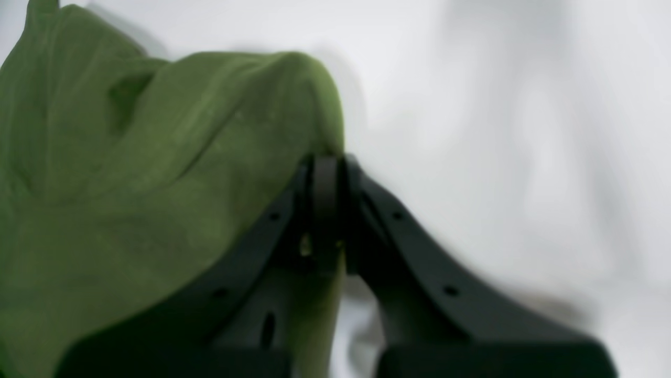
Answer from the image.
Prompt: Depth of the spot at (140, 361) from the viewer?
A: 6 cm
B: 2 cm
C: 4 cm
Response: C

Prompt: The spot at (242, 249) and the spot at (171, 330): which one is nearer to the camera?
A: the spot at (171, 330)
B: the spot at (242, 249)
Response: A

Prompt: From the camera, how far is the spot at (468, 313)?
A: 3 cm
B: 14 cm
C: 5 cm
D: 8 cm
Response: C

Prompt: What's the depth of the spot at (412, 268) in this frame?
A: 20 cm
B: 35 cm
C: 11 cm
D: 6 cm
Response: D

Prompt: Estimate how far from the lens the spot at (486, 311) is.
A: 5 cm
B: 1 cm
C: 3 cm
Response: A

